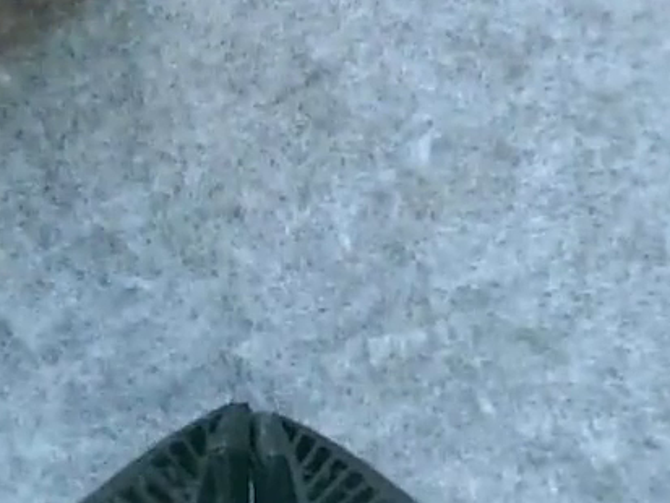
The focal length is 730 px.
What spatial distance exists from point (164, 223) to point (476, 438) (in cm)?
7.2

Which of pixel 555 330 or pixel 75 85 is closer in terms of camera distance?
pixel 555 330

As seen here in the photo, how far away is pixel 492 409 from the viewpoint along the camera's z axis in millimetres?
129

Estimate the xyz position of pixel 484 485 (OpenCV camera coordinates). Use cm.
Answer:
(2.6, 4.1, 12.7)

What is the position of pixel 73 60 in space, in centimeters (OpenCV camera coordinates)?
(-5.5, -4.0, 15.6)

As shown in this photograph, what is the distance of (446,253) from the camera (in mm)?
135

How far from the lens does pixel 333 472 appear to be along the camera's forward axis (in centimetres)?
10.7

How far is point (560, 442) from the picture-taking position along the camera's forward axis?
12.6 centimetres

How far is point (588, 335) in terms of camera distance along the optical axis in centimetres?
12.8

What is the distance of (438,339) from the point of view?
132 mm

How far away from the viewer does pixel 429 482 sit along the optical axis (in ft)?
0.42

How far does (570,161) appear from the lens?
5.26 inches

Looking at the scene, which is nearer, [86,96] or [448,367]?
[448,367]

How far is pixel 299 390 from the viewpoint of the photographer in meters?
0.14

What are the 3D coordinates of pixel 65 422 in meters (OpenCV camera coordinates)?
(-0.053, 0.034, 0.142)

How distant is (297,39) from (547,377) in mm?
80

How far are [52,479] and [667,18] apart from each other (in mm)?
143

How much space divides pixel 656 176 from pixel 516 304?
0.107 feet

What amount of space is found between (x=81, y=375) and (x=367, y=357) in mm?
57

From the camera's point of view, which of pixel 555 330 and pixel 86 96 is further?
pixel 86 96
